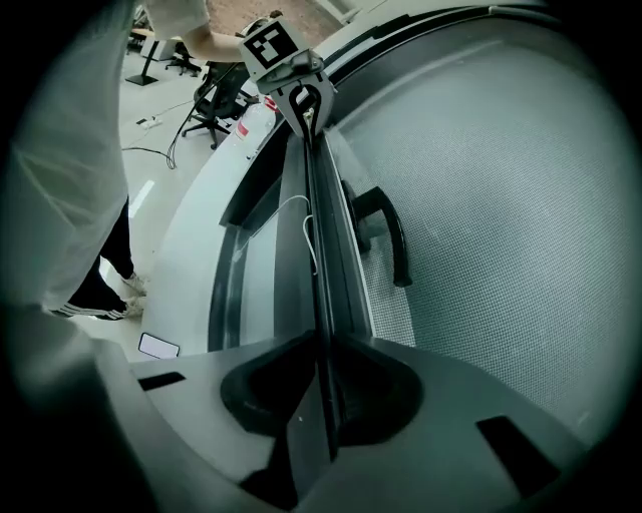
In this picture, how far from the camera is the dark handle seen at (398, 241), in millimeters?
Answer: 135
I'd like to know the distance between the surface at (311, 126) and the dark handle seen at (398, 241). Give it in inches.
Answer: 9.9
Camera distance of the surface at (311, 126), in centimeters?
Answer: 22.1
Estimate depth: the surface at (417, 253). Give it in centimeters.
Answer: 14.8
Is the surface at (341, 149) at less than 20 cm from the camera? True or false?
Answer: False
